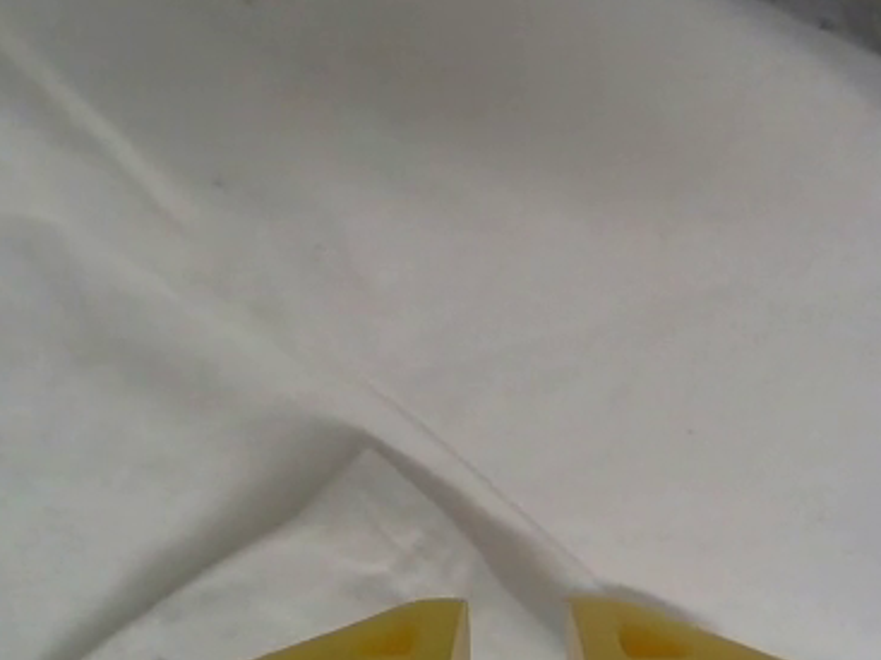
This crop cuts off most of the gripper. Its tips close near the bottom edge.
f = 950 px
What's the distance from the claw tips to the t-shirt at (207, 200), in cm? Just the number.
8.7
